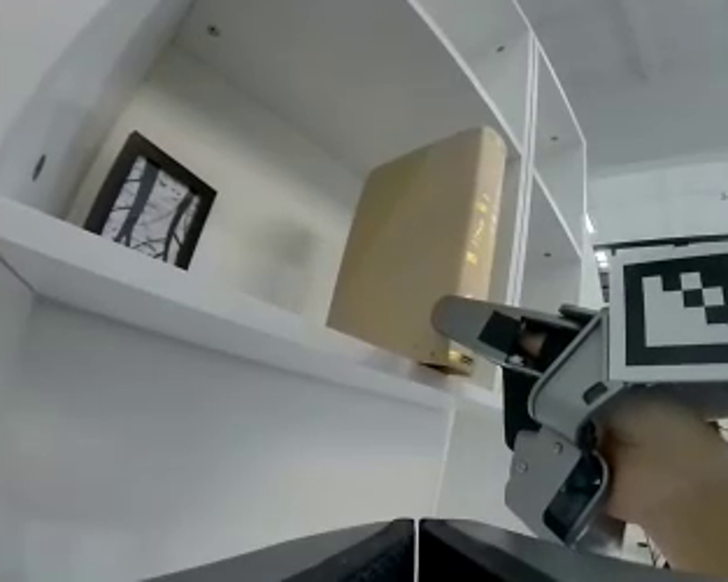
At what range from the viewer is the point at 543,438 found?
0.15m

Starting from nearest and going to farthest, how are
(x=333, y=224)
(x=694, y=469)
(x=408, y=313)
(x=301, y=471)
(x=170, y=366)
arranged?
(x=694, y=469) → (x=408, y=313) → (x=170, y=366) → (x=301, y=471) → (x=333, y=224)

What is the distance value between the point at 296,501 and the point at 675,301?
0.47 meters

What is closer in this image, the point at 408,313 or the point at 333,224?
the point at 408,313

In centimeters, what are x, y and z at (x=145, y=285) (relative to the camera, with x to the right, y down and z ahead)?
(-9.1, -0.4, 13.8)

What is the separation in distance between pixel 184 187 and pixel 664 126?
17.319ft

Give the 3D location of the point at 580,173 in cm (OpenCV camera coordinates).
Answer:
(45.4, -26.9, 66.6)

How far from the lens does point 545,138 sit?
28.33 inches

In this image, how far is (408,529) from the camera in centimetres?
8.8

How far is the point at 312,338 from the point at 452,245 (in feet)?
0.46

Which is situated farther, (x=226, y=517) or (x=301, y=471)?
(x=301, y=471)

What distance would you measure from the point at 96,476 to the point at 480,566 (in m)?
0.39

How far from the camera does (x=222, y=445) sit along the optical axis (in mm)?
374

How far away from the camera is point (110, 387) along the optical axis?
0.31m

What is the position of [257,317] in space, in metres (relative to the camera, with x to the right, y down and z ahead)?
(-0.052, 0.012, 0.170)

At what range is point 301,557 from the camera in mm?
73

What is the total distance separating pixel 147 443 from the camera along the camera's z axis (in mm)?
322

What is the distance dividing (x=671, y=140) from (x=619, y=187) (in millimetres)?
918

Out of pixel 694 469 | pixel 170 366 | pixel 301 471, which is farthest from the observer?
pixel 301 471

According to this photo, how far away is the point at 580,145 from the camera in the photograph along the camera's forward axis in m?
0.69

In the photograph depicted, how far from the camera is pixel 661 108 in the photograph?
3230 mm

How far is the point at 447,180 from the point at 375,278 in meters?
0.11

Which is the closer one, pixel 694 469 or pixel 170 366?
pixel 694 469
